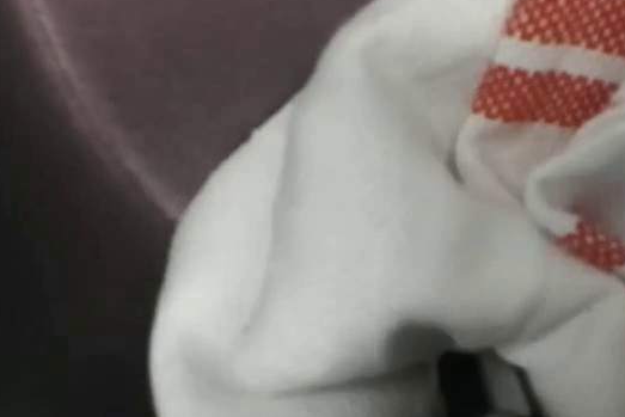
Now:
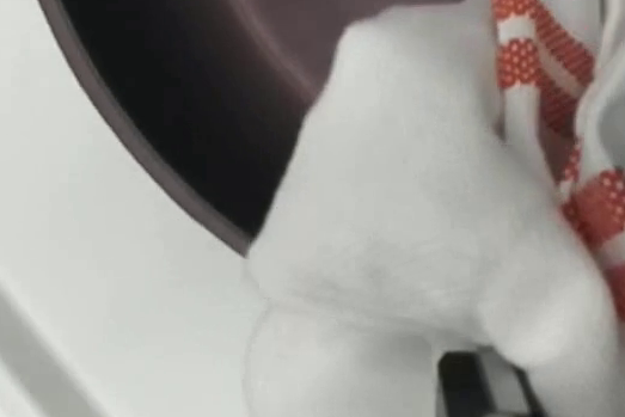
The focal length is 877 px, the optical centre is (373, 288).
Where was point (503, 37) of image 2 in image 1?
moved
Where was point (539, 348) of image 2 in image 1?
moved
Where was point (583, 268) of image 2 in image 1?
moved
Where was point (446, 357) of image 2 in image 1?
moved
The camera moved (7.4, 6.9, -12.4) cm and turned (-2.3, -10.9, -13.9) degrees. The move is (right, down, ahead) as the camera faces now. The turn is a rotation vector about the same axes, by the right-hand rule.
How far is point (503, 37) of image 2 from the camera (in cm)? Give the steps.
Match in image 1: it moved, so can't triangulate
Depth ≈ 15.7 cm
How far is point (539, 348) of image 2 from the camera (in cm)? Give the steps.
Match in image 1: it moved, so can't triangulate
Depth ≈ 13.8 cm
